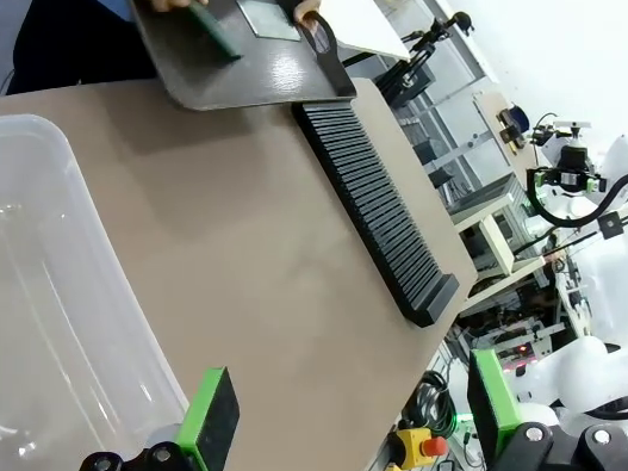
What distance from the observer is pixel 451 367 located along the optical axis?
1.019 meters

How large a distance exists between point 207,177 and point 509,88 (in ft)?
12.889

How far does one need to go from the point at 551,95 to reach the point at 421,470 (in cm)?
379.9

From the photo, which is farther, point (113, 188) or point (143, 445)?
point (113, 188)

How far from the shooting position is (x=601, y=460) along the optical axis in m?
0.075

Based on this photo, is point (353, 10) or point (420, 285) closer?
point (420, 285)

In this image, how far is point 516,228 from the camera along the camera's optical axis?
2331 mm

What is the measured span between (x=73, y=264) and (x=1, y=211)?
9.6 centimetres

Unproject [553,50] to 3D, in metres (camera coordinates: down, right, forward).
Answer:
(-1.732, 2.188, 3.316)

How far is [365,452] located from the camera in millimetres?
538

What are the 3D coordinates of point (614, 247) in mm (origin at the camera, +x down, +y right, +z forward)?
(61, 1824, 2189)

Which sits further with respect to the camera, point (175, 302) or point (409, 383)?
point (409, 383)

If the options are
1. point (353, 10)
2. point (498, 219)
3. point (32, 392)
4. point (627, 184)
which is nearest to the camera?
point (32, 392)

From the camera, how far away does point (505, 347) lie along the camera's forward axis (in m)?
2.677

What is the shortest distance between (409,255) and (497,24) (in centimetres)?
368.9

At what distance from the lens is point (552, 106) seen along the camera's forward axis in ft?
11.552

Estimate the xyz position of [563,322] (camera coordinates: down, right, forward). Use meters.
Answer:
(0.569, 1.640, 2.486)

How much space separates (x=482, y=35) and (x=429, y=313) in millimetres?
3775

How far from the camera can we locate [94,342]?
0.351 m

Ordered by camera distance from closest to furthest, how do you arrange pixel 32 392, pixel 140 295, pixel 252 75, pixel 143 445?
pixel 32 392 → pixel 143 445 → pixel 140 295 → pixel 252 75

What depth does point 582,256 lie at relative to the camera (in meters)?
2.358

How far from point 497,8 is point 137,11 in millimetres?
4017

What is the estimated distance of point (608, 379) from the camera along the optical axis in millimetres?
714
